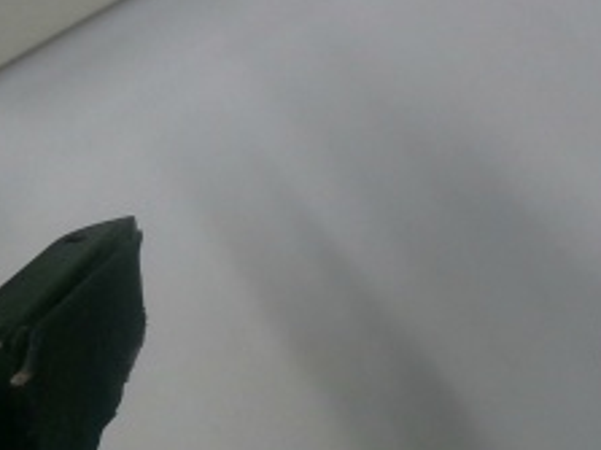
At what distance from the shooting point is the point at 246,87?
26.8 centimetres

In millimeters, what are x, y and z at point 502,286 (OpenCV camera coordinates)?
(81, 25, 232)

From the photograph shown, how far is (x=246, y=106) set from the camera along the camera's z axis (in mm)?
265

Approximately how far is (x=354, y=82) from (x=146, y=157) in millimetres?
99

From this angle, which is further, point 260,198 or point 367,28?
point 367,28

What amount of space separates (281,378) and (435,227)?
0.087 metres

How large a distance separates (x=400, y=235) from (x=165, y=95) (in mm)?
124

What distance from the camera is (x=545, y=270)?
9.20 inches

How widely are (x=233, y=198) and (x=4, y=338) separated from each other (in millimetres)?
188

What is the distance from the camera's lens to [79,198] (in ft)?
0.829

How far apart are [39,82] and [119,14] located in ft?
0.165

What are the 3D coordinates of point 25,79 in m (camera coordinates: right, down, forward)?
(-0.127, -0.068, 0.274)

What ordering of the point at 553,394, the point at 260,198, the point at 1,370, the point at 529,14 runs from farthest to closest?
the point at 529,14 > the point at 260,198 > the point at 553,394 > the point at 1,370

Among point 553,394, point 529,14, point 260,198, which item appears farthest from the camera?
point 529,14

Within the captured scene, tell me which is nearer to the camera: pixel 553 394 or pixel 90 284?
pixel 90 284

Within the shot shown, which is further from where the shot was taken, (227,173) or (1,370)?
(227,173)

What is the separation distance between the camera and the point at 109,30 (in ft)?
0.925

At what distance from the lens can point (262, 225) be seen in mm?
245

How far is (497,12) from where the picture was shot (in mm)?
278

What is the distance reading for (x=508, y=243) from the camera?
238mm

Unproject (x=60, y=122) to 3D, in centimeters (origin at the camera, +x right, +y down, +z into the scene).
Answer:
(-10.8, -4.6, 26.6)

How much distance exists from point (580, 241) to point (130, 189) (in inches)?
7.47

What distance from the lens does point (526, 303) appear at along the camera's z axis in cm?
23.0
